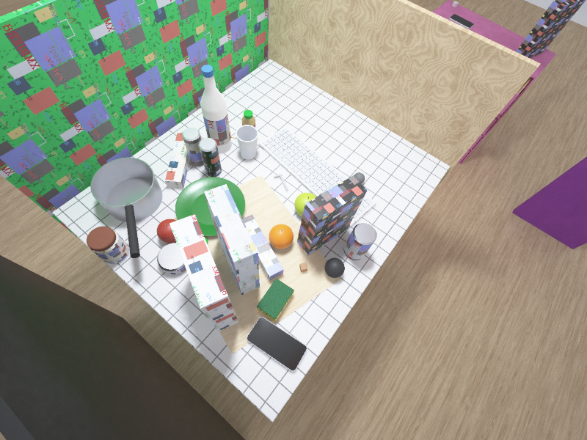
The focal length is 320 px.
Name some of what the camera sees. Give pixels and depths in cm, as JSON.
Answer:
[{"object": "pot", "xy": [128, 188], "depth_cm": 99.4}, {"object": "can", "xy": [359, 241], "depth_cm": 84.1}, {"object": "box", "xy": [234, 238], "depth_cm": 66.6}]

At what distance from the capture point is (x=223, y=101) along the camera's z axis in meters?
0.936

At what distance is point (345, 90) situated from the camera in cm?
121.4

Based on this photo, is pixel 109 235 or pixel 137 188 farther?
pixel 137 188

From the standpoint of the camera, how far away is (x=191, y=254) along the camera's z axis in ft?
2.070

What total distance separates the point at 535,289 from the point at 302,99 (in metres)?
1.837

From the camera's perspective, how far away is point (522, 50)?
67.96 inches

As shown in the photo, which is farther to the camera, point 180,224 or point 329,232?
point 329,232

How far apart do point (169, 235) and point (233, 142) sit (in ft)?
1.383

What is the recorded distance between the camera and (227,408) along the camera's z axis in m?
1.522

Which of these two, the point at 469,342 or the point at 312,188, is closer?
the point at 312,188

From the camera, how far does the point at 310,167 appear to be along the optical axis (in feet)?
3.524

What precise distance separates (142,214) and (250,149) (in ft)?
1.267

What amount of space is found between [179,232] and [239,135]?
0.498 m

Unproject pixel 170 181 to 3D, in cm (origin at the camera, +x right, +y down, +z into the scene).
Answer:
(-37.9, -11.9, 98.0)

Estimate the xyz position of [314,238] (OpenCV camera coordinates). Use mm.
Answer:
(55, 49, 838)

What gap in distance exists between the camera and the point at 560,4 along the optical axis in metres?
1.515

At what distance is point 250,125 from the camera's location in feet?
3.384
